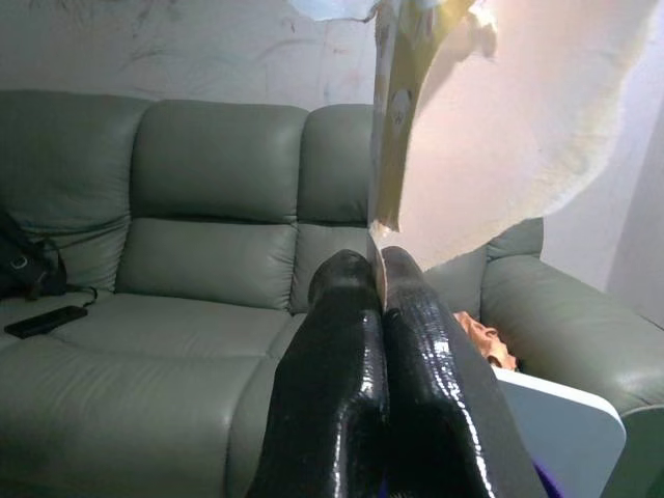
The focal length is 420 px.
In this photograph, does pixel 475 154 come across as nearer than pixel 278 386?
No

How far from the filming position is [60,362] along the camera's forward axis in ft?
2.79

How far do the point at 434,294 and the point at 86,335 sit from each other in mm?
1062

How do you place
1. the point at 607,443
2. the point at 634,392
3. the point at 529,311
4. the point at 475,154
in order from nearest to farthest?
the point at 475,154 → the point at 607,443 → the point at 634,392 → the point at 529,311

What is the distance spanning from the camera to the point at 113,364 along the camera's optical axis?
2.787 ft

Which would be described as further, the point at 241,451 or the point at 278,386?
the point at 241,451

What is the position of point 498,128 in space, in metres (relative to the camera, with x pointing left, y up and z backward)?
(-0.054, 0.037, -0.135)

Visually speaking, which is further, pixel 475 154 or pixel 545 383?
pixel 545 383

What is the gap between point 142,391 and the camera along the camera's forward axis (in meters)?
0.79

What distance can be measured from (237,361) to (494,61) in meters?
0.85

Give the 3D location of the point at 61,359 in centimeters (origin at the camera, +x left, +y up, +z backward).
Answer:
(54.6, -23.8, -85.6)

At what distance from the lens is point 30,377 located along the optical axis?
81.6cm

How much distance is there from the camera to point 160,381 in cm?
81.0

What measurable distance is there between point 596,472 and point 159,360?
2.512 feet

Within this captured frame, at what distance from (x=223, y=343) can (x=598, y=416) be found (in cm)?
71.6

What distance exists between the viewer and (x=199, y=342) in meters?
0.94

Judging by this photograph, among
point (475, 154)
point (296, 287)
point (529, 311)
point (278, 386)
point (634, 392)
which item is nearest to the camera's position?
point (278, 386)

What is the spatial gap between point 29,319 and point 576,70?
1.18 m

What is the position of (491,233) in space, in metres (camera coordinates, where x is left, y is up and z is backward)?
(-0.057, 0.003, -0.149)

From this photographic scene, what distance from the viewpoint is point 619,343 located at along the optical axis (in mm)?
790

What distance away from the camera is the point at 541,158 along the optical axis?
135 millimetres

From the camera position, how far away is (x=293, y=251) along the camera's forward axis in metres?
1.21

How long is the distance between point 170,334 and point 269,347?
231 millimetres
